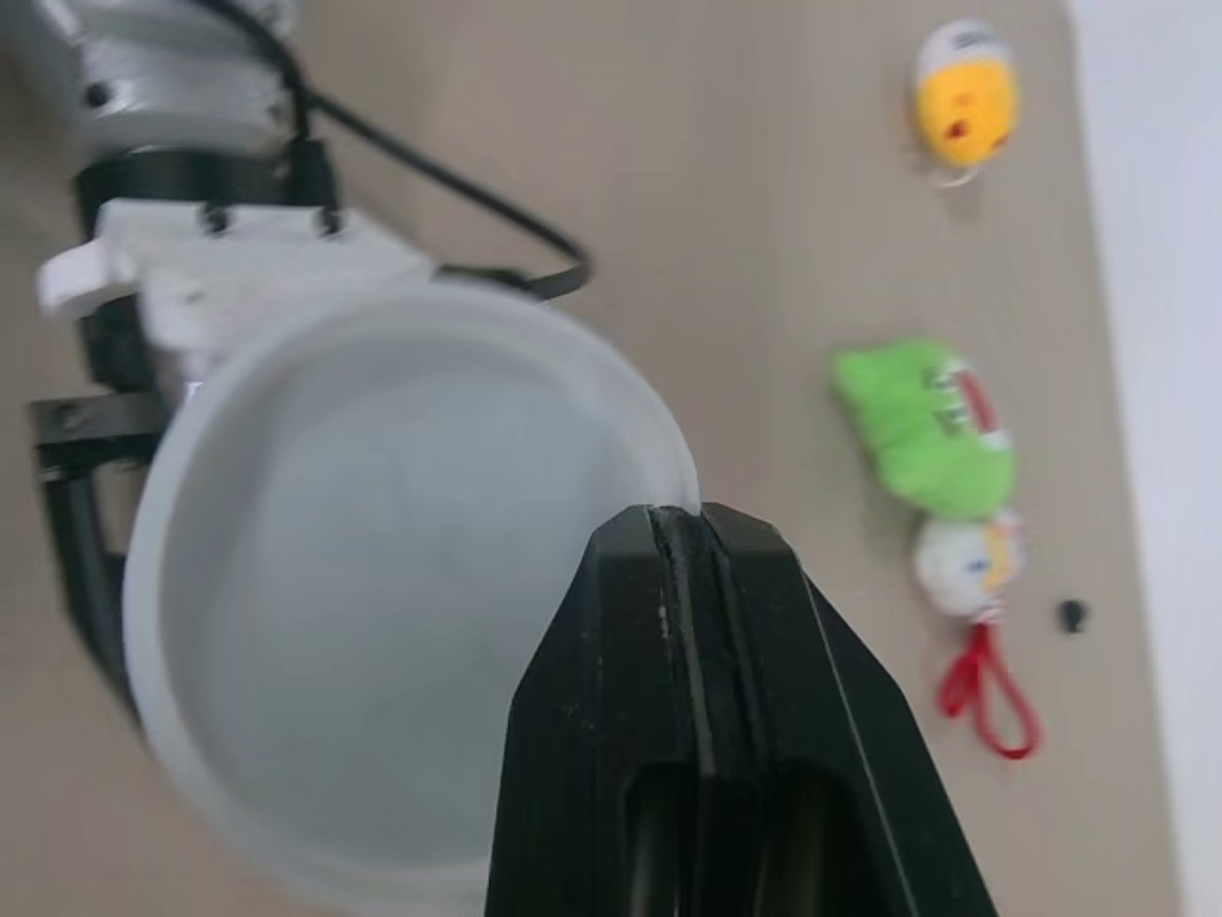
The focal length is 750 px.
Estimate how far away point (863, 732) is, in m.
0.060
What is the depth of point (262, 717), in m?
0.086
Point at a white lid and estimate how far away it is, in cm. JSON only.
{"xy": [375, 501], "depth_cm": 9.7}
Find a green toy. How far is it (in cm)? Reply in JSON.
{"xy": [930, 430], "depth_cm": 36.0}
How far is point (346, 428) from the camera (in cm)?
9.6
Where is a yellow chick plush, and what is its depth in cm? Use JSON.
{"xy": [965, 71], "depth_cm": 46.1}
